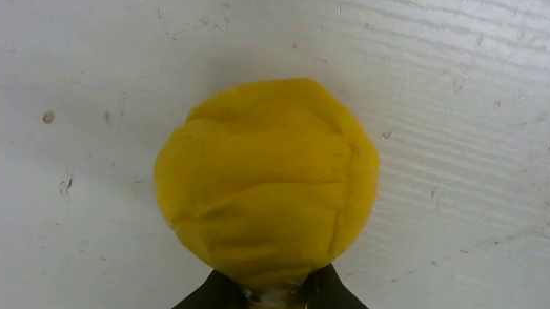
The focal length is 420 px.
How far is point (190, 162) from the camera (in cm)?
11.3
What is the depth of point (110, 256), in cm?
17.7
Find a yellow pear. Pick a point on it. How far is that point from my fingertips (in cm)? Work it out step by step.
Where the fingertips would meet: pixel (279, 257), depth: about 14.9 cm
Yellow pear: pixel (266, 174), depth: about 11.0 cm
Ahead = object depth - fingertip depth = 11.0 - 14.9 = -3.9 cm
Right of the fingertips: about -0.2 cm
Down from the fingertips: about -2.7 cm
Distance = sqrt(ahead^2 + right^2 + down^2) = sqrt((-3.9)^2 + (-0.2)^2 + (-2.7)^2) = 4.7 cm
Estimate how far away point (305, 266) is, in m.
0.114
